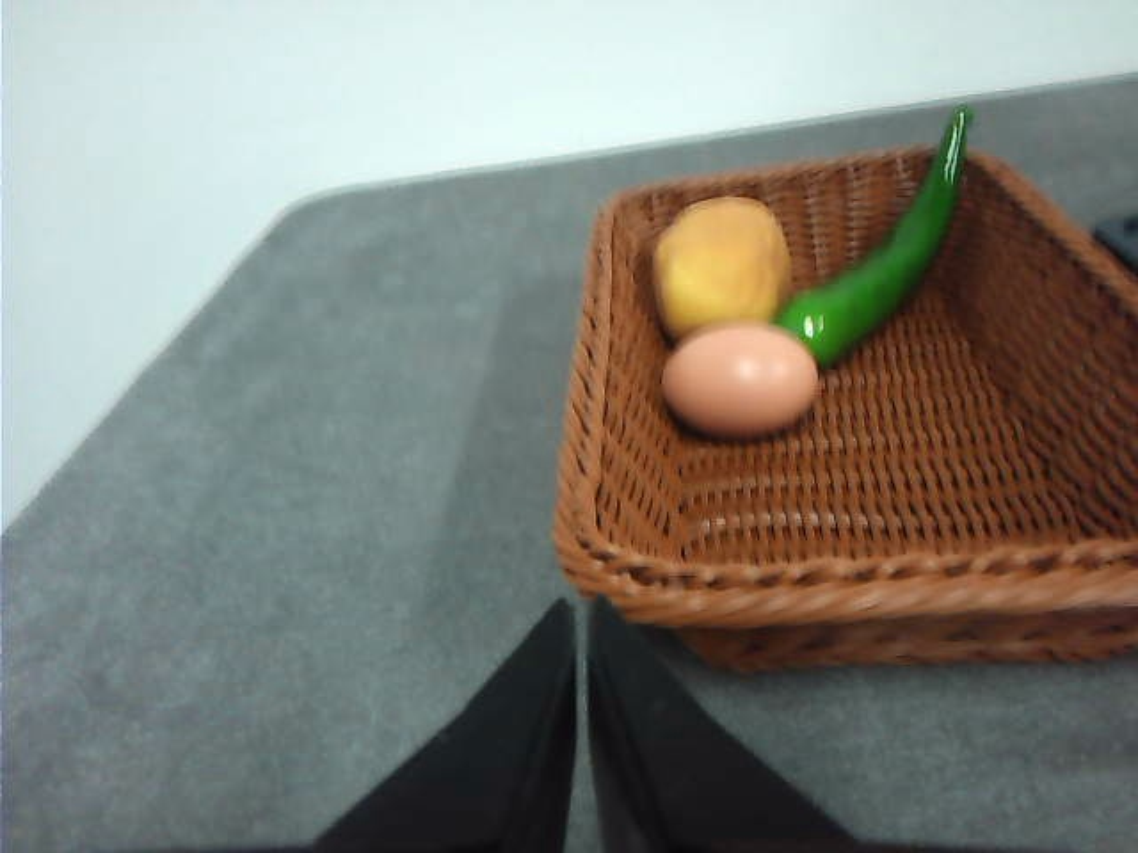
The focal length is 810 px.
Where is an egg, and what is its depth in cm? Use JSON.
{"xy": [740, 379], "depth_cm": 30.1}
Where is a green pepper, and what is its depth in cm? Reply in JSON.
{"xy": [881, 276], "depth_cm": 35.6}
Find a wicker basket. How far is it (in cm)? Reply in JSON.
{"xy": [854, 535], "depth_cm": 27.5}
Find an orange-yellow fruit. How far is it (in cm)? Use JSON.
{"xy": [721, 263], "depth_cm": 34.2}
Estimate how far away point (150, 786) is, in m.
0.246
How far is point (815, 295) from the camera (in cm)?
34.8
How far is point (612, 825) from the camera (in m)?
0.103
